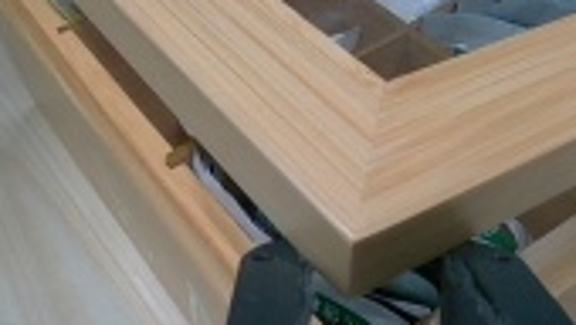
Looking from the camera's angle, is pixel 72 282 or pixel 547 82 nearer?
pixel 547 82

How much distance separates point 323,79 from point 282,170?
19 mm

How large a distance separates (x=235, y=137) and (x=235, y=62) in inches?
0.62

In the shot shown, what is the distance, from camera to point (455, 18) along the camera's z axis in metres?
0.19

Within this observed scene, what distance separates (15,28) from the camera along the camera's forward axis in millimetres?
230

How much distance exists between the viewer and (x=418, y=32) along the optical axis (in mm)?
192

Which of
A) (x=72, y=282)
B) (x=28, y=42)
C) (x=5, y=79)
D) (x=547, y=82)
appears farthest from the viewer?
(x=5, y=79)

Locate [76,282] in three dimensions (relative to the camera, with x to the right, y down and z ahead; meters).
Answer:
(-0.071, 0.041, 0.246)

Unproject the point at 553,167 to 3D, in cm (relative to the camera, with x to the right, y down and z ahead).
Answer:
(3.5, 0.1, 9.5)

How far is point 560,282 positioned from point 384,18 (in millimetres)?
94

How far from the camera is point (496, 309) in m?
0.08

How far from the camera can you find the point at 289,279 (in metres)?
0.09

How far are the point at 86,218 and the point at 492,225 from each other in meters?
0.20

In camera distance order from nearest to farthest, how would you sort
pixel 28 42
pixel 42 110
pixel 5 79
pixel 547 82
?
pixel 547 82
pixel 28 42
pixel 42 110
pixel 5 79

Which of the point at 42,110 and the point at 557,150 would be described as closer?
the point at 557,150

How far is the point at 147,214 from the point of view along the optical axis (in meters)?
0.19

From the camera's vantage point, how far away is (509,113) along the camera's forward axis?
0.10 metres

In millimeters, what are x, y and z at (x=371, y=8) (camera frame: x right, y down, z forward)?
(23, -41, 204)

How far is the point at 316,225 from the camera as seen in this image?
8.6 centimetres

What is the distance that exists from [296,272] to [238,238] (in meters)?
0.06

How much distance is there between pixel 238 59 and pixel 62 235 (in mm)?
175

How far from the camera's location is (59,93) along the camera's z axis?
0.22 meters

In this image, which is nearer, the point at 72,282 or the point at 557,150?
the point at 557,150
